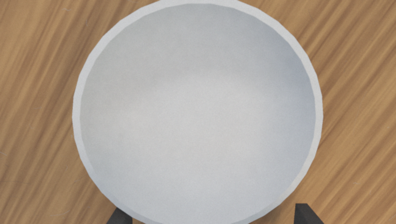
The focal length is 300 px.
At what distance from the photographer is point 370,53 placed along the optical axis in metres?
0.145

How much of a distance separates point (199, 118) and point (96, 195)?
0.235 feet

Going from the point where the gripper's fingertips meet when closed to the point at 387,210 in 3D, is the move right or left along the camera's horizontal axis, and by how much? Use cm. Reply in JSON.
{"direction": "right", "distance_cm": 10.0}

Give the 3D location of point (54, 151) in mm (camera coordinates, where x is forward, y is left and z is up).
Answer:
(155, 74, -20)

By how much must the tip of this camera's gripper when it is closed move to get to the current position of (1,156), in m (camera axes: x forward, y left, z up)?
(0.001, 0.109, 0.034)

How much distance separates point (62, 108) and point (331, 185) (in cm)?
14.8

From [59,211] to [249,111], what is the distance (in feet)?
0.383

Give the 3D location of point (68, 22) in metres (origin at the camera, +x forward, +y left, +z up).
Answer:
(0.138, 0.060, 0.041)

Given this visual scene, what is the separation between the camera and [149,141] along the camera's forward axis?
0.150 m

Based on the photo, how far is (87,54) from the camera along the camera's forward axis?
0.466ft

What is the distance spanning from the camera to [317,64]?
0.480ft

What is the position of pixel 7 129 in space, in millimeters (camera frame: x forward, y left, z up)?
(151, 96, -9)

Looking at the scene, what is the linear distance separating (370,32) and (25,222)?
8.10 inches

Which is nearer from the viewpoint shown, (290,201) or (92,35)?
(92,35)

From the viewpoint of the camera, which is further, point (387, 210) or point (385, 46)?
point (387, 210)

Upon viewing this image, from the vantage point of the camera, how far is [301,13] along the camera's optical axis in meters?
0.140

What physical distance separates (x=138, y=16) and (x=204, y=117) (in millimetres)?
58

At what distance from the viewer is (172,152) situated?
15.2 cm

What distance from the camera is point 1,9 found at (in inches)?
5.35

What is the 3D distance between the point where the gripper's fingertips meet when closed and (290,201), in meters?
0.046

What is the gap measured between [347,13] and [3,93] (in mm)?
170

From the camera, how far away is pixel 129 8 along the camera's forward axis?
13.7cm

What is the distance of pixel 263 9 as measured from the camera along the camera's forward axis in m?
0.139
